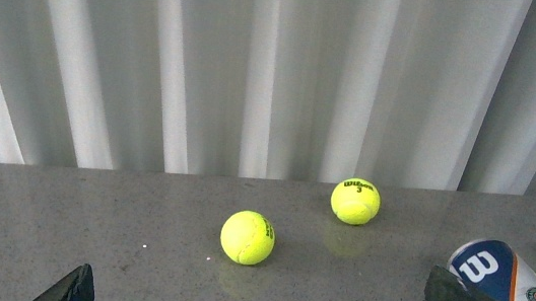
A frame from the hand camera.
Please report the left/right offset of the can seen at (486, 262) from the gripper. 23.1 centimetres to the right
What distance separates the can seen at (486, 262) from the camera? about 35.9 centimetres
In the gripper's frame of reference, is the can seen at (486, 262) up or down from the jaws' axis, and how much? 16.1 centimetres down
